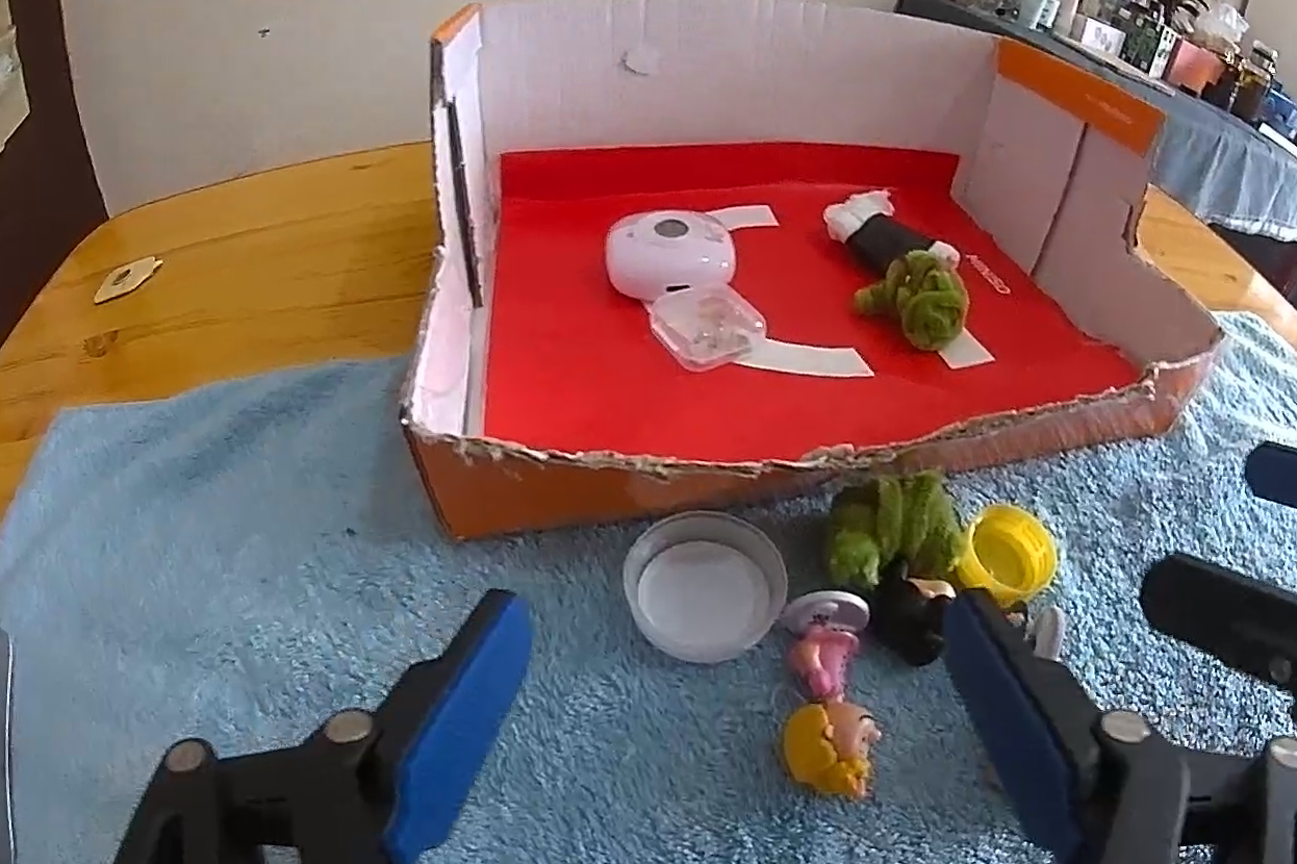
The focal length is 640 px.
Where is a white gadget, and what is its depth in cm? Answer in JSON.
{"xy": [652, 252], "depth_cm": 23.5}
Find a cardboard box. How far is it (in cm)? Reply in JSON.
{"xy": [1045, 149], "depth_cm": 28.0}
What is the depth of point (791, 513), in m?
0.186
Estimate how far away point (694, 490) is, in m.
0.154
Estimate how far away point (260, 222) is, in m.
0.295
